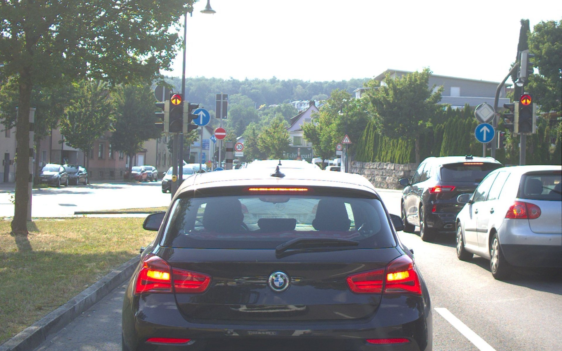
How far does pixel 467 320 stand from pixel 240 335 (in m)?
5.03

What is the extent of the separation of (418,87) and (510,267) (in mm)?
50131

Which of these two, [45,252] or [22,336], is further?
[45,252]

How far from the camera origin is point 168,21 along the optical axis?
18.1m

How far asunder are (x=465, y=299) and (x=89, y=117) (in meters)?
67.6

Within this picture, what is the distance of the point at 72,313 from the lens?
29.7 ft

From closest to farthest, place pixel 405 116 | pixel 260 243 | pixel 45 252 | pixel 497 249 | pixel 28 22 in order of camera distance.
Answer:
pixel 260 243, pixel 497 249, pixel 45 252, pixel 28 22, pixel 405 116

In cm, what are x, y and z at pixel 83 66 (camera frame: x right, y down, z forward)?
(-313, -168, 1610)

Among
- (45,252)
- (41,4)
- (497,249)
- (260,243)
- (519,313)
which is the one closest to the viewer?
(260,243)

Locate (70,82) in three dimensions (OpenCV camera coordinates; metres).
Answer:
(-3.96, -1.70, 19.03)

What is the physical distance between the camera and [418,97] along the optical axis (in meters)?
61.0

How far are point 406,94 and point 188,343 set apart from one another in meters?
57.7

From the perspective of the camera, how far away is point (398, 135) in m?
62.9

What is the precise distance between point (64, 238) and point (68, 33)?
3.94 meters

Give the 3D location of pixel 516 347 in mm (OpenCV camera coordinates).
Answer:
(1952, 1437, 8263)

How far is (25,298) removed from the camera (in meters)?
9.94

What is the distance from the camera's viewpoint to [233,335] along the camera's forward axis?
16.7 ft

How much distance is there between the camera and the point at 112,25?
16.8 m

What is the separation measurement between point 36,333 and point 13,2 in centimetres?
1118

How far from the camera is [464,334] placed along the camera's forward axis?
8870 millimetres

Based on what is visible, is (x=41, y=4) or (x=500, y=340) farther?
(x=41, y=4)

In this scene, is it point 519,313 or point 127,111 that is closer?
point 519,313

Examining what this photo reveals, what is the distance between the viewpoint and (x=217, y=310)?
5055mm
